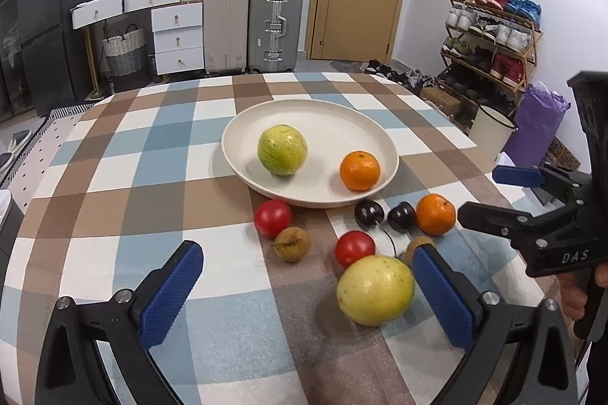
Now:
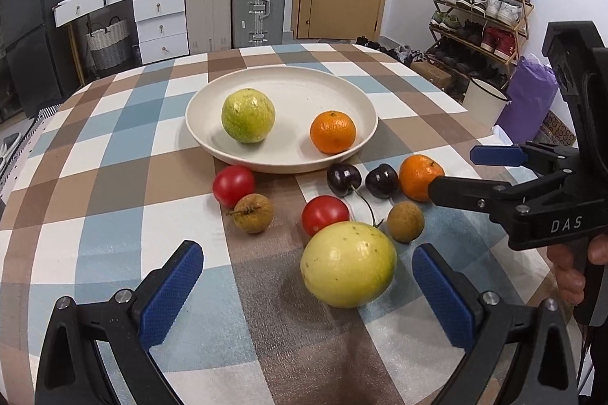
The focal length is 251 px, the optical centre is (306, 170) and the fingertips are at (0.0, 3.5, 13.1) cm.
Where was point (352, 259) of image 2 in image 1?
[383, 287]
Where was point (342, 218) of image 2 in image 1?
[370, 252]
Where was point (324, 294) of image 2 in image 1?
[357, 315]
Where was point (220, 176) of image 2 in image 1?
[262, 209]
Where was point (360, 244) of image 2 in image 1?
[389, 275]
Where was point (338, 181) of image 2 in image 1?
[364, 217]
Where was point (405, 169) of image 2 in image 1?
[422, 207]
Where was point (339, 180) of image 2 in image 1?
[365, 217]
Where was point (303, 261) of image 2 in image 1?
[340, 288]
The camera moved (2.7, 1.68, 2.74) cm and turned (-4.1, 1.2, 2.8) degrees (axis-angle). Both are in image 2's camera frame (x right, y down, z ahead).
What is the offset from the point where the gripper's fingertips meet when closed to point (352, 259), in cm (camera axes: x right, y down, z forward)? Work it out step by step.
In image 1: (383, 287)
Lens distortion: too large to triangulate
Estimated depth ~ 12.7 cm
Right of the camera ~ 2.4 cm
Down from the camera ~ 4.7 cm
From the fingertips = (right, down, depth) - fingertips = (2.4, 4.7, 12.7) - (0.0, 3.5, 13.1) = (2.4, 1.2, -0.4) cm
Between the fingers? maybe
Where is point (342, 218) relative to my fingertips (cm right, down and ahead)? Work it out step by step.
In image 1: (370, 252)
Lens distortion: too large to triangulate
Estimated depth ~ 17.8 cm
Right of the camera = (x - centre x) * depth / focal length = (342 - 306) * 17.8 / 251 = 2.6 cm
Down from the camera = (y - centre y) * depth / focal length = (218 - 170) * 17.8 / 251 = 3.4 cm
From the fingertips = (right, down, depth) - fingertips = (2.6, 3.4, 17.8) - (0.0, 3.5, 13.1) = (2.6, -0.1, 4.7) cm
Between the fingers? no
